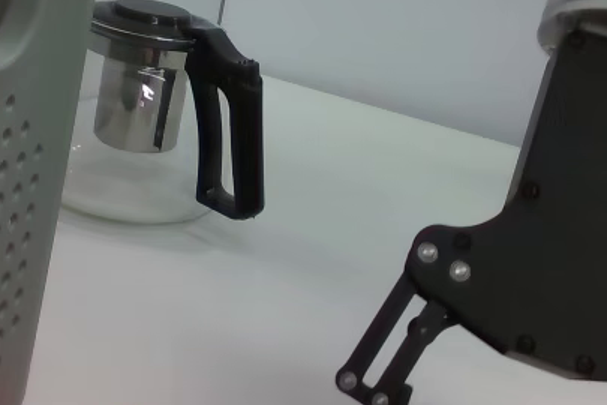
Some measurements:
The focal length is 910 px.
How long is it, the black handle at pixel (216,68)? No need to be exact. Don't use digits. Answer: Eleven centimetres.
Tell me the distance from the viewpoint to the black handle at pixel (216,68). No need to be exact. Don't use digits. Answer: Fifty-one centimetres.
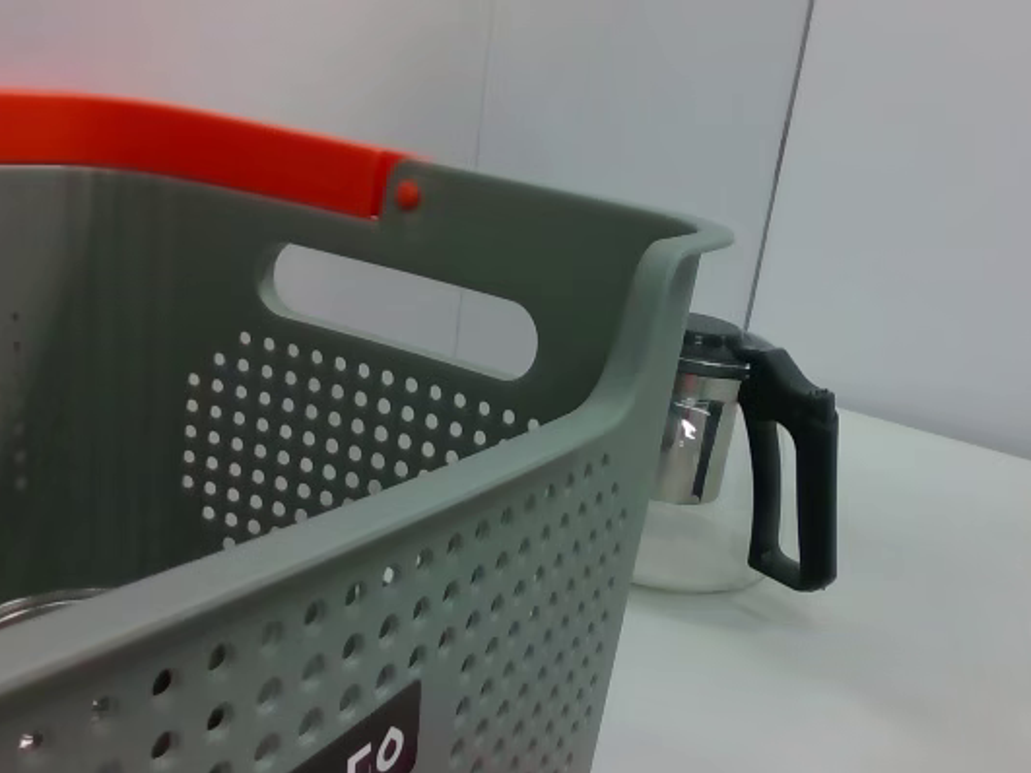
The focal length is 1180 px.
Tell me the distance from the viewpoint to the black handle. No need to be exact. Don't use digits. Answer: Fifty-two centimetres.
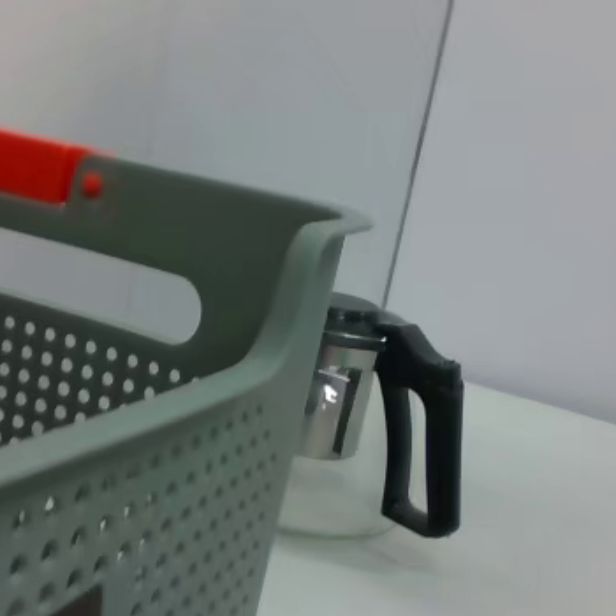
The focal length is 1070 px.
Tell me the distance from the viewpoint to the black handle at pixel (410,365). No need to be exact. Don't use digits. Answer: Fifty-three centimetres.
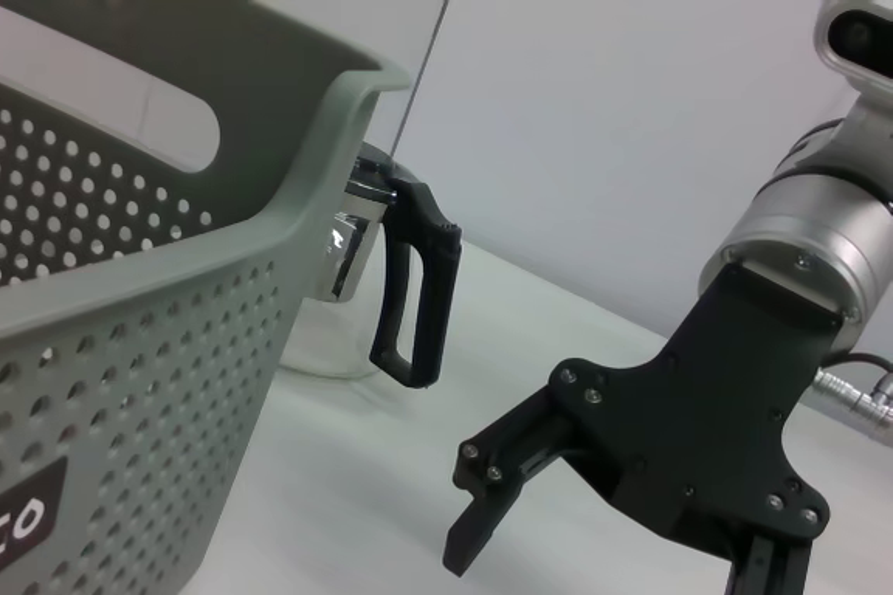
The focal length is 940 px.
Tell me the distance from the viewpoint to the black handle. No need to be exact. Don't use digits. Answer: Forty-nine centimetres.
